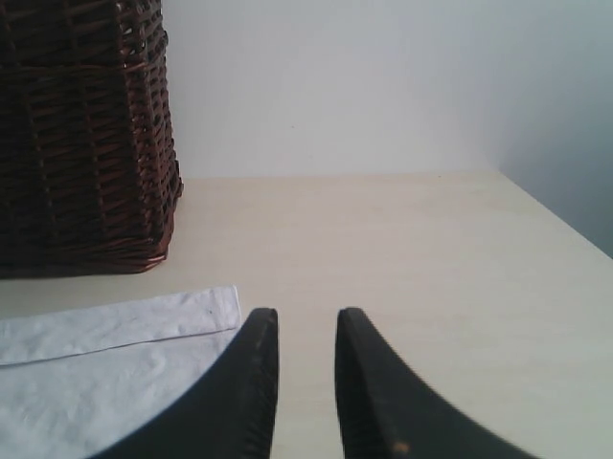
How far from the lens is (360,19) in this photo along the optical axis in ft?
1.97

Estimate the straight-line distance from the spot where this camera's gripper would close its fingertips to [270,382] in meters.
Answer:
0.02

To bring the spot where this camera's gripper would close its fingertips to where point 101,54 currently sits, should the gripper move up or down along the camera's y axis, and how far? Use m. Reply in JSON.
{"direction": "up", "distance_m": 0.157}

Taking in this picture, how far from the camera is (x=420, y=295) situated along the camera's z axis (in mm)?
463

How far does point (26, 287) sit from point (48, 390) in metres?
0.14

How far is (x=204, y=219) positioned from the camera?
1.905ft

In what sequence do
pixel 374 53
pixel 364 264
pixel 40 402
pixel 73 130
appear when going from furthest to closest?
pixel 374 53 → pixel 364 264 → pixel 73 130 → pixel 40 402

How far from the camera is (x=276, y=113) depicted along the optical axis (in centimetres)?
65.3

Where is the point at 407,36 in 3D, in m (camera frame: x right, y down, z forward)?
(0.133, -0.227, 0.618)

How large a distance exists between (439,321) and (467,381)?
2.66 inches

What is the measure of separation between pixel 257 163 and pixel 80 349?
37.5 centimetres

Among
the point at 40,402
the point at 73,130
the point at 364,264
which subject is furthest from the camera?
the point at 364,264

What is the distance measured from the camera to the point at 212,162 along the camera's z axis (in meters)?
0.68

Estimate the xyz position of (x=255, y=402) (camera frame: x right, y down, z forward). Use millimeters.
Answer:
(-8, 31, 77)

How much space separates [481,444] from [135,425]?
31.3 cm

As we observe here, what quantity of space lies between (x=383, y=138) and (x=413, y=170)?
7.7cm

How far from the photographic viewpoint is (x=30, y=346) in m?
0.38

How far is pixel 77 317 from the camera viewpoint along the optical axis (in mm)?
408

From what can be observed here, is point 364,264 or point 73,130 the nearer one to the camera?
point 73,130

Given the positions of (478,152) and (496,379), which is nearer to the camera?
(496,379)

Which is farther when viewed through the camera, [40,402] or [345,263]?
[345,263]

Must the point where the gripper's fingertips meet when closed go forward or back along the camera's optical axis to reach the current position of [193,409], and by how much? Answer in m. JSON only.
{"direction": "back", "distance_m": 0.047}

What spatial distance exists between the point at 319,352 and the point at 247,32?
0.41 m

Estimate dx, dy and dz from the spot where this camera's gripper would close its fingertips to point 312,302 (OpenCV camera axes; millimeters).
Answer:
(8, 56, 327)

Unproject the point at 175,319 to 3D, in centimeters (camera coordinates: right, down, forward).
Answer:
(-11.3, 9.6, 41.4)

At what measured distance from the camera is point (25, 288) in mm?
444

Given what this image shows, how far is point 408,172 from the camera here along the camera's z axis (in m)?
0.73
